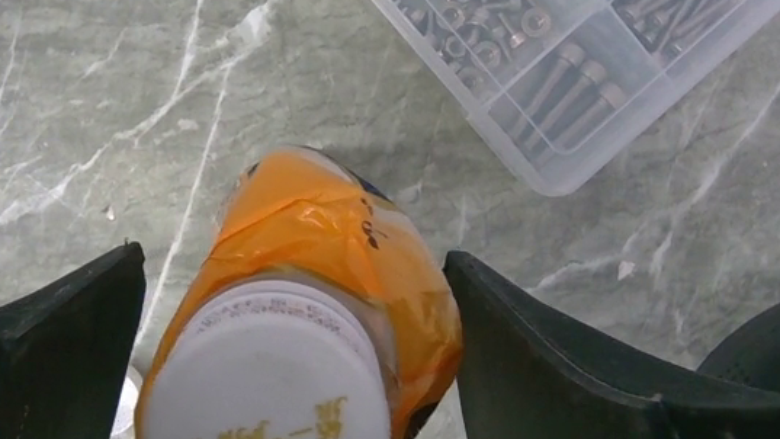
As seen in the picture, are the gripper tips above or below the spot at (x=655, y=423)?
Above.
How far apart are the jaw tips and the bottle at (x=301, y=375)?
~5.6 cm.
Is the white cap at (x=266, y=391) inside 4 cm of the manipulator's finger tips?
No.
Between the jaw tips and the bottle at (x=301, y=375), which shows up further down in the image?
The bottle at (x=301, y=375).
